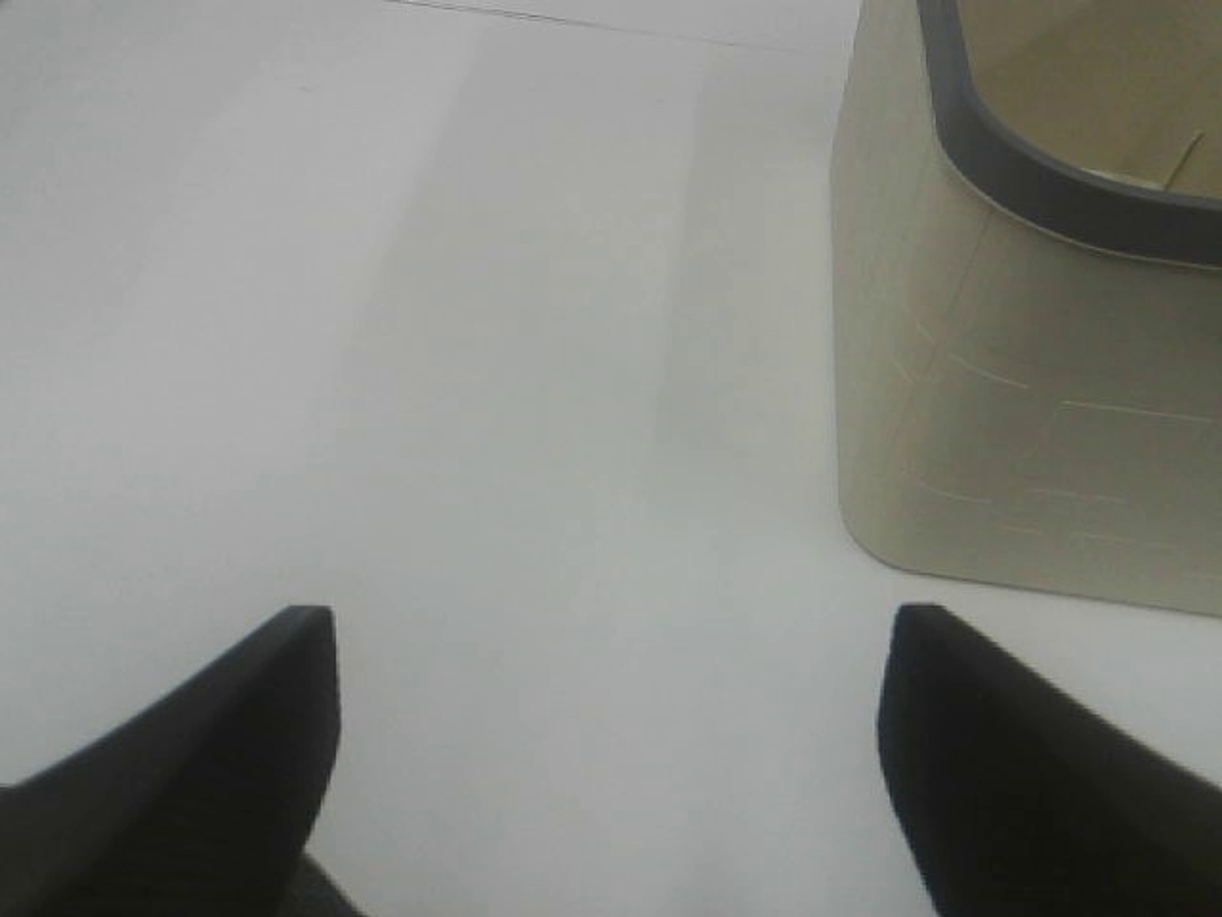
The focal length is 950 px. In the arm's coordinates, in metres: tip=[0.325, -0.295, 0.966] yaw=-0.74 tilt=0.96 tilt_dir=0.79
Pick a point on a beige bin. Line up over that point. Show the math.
Beige bin: at (1041, 365)
Where the gripper would land: below the image
Gap right in the image ≈ 0.143 m
Gap up in the image ≈ 0.139 m
Image right, in the arm's axes = (cos(yaw), sin(yaw)) = (cos(-0.74), sin(-0.74)) = (0.738, -0.674)
Image up, in the arm's axes = (-sin(yaw), cos(yaw)) = (0.674, 0.738)
Move = gap right × image right + gap up × image up = 0.143 × (0.738, -0.674) + 0.139 × (0.674, 0.738) = (0.199, 0.006) m
New position = tip + move = (0.325, -0.295) + (0.199, 0.006) = (0.524, -0.289) m
Length of the move = √(0.199² + 0.006²) = 0.199 m
Lined up already (within 0.02 m)? 0.199 ≥ 0.02, so no
